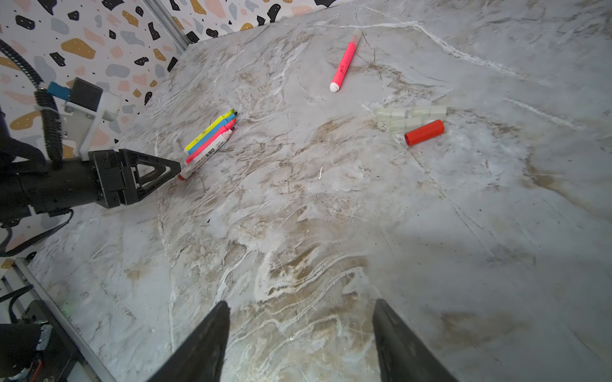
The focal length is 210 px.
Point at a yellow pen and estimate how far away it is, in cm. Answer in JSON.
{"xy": [230, 112], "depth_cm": 42.5}
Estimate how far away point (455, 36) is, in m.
0.307
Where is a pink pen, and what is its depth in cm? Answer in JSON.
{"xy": [336, 82], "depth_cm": 33.8}
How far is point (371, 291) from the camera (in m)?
0.205
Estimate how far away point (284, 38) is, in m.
0.493
